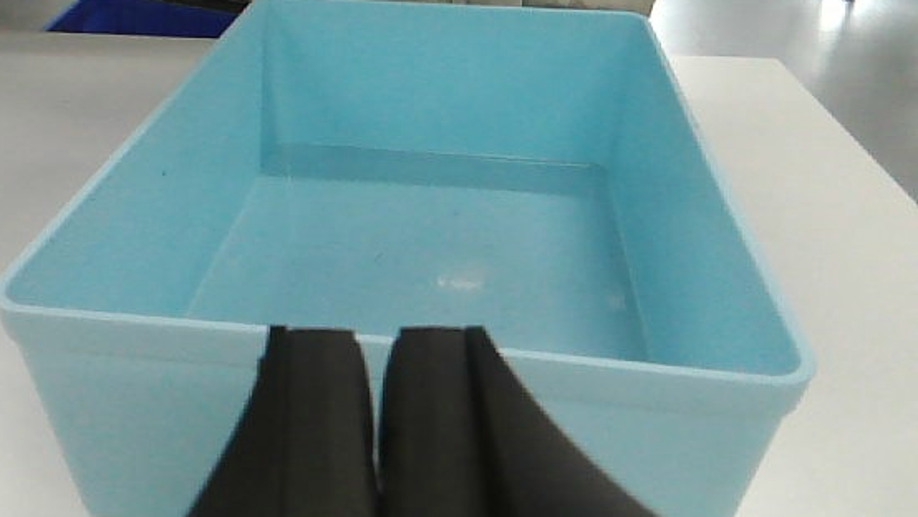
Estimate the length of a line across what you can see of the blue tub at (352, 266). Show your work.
Actual size ~ 23.8 cm
Edges: (27, 252), (770, 284)
Size in the image = sqrt((770 - 27)**2 + (284 - 252)**2) = 744 px
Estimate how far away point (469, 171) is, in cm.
52.2
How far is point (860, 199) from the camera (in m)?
0.53
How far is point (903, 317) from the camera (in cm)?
42.1
